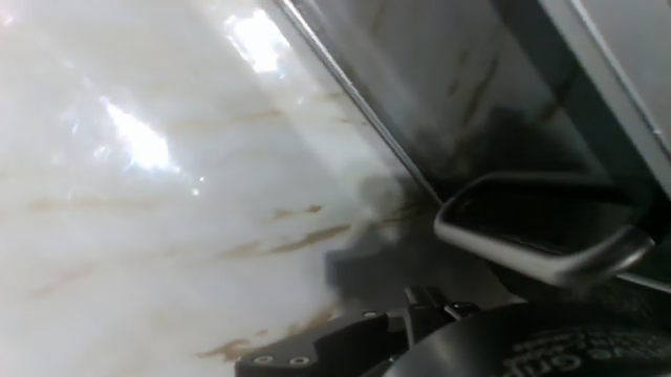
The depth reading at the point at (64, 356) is 14.0 in.
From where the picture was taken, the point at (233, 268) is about 14.9 in away.
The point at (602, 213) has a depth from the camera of 8.6 in.
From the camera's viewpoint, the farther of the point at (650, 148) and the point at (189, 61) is the point at (189, 61).
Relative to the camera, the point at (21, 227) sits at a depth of 13.6 in.
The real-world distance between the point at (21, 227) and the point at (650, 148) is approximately 15.2 in.
